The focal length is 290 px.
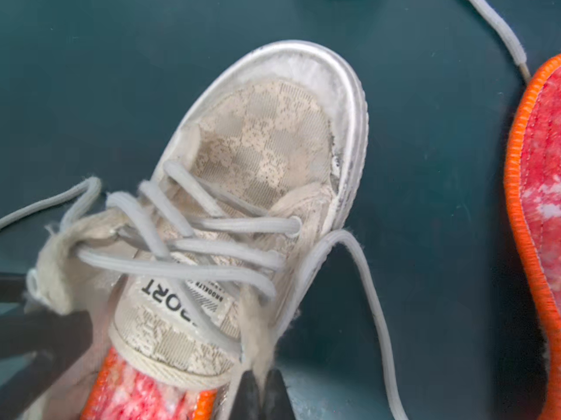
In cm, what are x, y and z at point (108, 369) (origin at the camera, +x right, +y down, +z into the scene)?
(-7.6, 6.6, 12.0)

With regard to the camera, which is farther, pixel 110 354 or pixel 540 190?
pixel 540 190

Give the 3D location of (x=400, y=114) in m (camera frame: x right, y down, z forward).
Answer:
(0.072, -0.054, 0.191)

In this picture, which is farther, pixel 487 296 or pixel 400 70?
pixel 400 70

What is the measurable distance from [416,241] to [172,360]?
0.467 ft

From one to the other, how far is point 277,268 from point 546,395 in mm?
159

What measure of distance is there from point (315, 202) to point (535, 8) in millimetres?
192

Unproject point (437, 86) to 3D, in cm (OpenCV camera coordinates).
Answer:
(9.5, -7.0, 19.5)

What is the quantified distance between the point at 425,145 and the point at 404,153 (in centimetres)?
1.3

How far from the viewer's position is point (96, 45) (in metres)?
0.208

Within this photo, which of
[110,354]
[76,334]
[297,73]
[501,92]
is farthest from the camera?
[501,92]

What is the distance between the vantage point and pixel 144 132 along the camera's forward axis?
7.61 inches

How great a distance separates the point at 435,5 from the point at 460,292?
16.9 cm

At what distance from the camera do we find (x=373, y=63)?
0.199m

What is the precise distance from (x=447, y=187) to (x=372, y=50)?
9.4cm

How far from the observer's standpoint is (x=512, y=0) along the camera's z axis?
0.205 metres

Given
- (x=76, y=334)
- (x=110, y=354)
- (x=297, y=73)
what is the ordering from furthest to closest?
1. (x=297, y=73)
2. (x=110, y=354)
3. (x=76, y=334)

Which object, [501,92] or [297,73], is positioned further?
[501,92]

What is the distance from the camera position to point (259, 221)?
0.128 m

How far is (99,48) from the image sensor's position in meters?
0.207

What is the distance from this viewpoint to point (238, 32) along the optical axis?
20.6 centimetres

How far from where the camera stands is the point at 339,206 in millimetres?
129

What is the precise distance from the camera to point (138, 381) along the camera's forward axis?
0.120 meters
